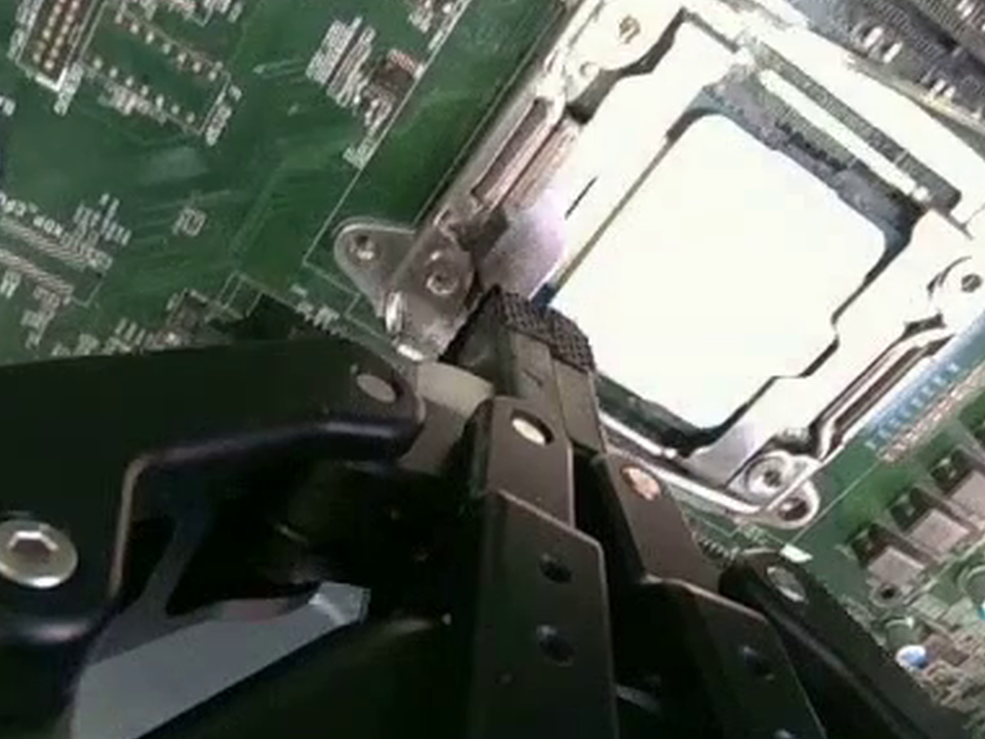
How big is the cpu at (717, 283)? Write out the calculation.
Real size ≈ 4.4 cm
Opposite edges: (632, 389), (808, 171)
Apparent size = √((808 - 632)² + (389 - 171)²) = 280 px
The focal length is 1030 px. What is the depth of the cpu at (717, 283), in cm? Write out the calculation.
Depth = focal length · real size / apparent size = 1030 · 4.4 / 280 = 16.2 cm
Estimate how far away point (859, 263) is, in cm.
16.1
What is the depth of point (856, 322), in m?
0.17
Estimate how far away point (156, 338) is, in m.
0.18
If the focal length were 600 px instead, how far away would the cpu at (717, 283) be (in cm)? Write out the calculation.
Depth = focal length · real size / apparent size = 600 · 4.4 / 280 = 9.4 cm
